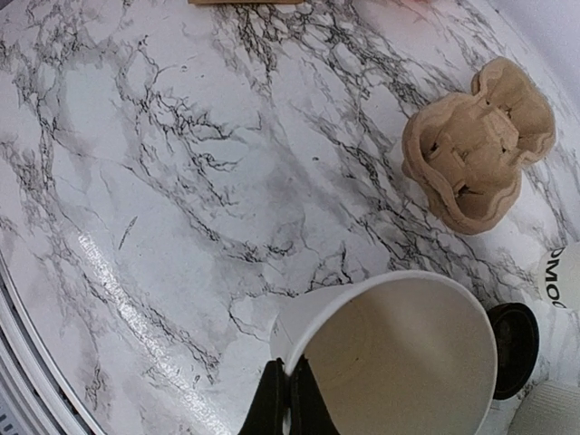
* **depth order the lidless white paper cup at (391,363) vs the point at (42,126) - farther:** The point at (42,126).
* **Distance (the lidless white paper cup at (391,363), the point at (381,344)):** 0.014 m.
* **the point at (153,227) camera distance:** 0.224 m.
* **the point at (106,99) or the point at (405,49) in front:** The point at (106,99).
